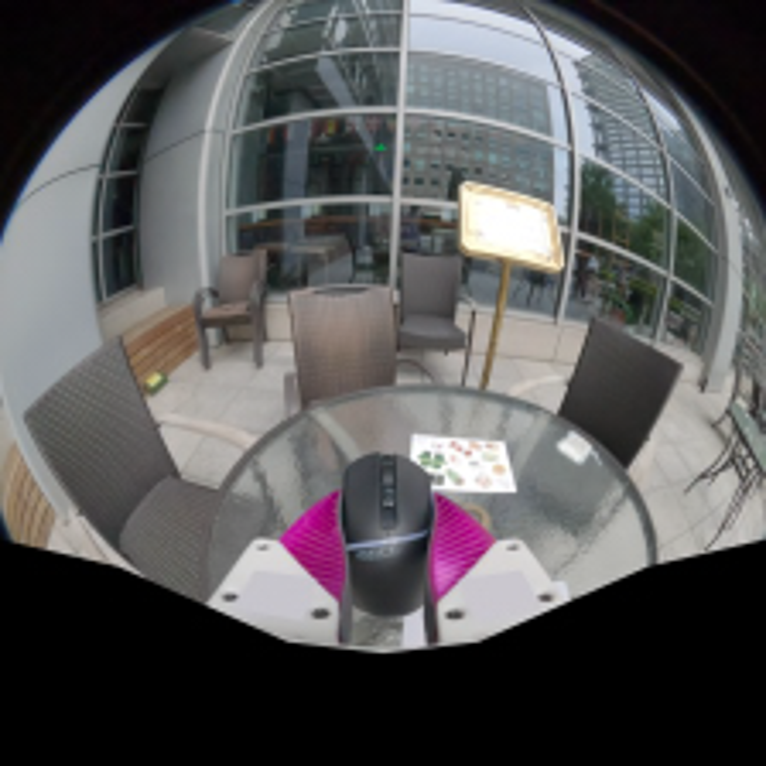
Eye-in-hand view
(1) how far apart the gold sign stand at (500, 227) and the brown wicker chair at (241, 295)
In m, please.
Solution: approximately 2.551 m
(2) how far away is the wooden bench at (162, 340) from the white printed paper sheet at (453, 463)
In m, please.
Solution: approximately 2.845 m
